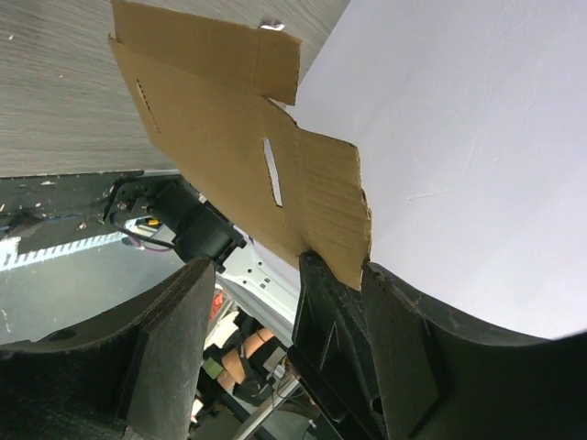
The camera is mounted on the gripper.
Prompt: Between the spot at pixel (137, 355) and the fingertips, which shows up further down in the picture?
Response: The spot at pixel (137, 355).

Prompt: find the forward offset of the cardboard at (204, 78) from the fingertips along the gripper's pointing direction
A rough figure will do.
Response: 7 centimeters.

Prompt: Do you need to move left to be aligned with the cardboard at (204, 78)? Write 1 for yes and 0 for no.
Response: 1

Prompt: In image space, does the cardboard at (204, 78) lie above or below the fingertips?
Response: Above.

